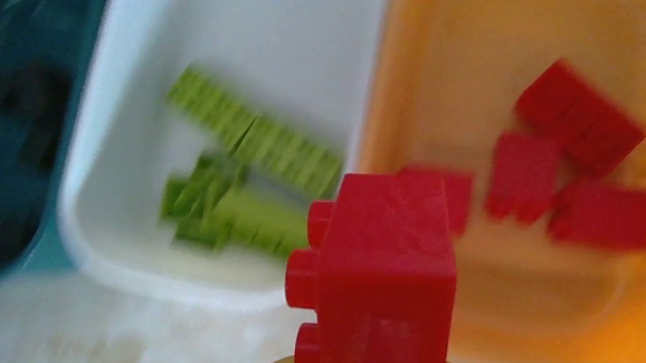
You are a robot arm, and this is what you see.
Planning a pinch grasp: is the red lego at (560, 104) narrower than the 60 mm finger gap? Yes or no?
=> yes
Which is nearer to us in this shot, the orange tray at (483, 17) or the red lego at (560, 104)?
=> The red lego is nearer the lens.
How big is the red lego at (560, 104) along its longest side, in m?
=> My estimate is 0.063 m.
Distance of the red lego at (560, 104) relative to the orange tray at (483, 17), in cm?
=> I get 8.3 cm.
